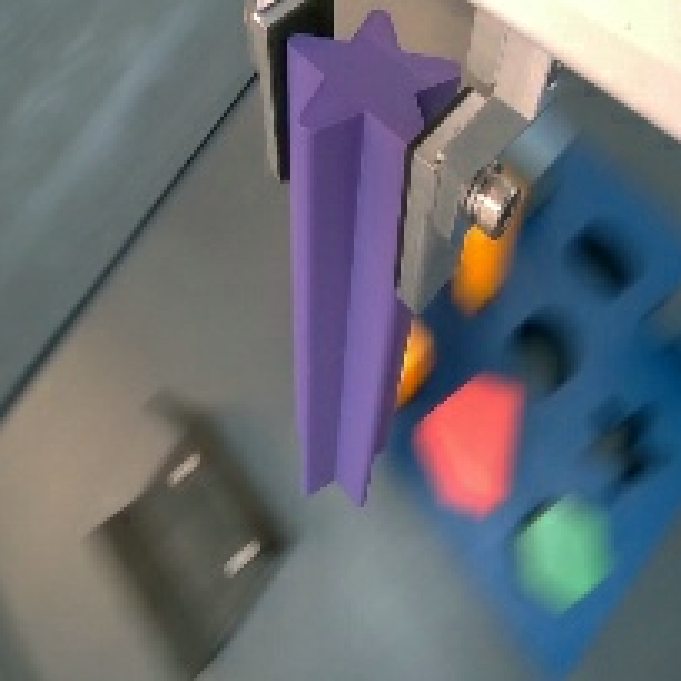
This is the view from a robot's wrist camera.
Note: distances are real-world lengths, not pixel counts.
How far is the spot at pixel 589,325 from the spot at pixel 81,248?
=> Approximately 0.439 m.
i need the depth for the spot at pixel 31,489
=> Approximately 0.477 m.
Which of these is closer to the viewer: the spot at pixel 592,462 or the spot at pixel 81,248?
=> The spot at pixel 592,462.
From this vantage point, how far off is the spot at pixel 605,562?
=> Approximately 0.330 m.
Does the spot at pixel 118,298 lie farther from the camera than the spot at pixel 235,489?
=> Yes.
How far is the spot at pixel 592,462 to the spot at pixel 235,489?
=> Approximately 0.248 m.
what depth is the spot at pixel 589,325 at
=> Approximately 0.357 m.
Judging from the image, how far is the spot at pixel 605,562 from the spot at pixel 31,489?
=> Approximately 0.474 m.
